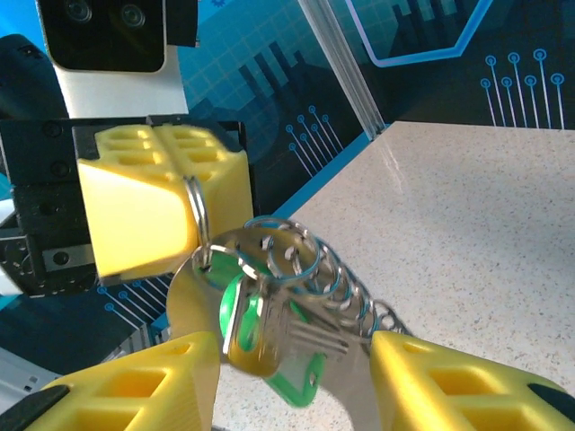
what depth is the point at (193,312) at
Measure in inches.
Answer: 3.8 inches
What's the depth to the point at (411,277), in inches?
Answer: 19.3 inches
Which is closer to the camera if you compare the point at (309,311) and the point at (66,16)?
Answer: the point at (309,311)
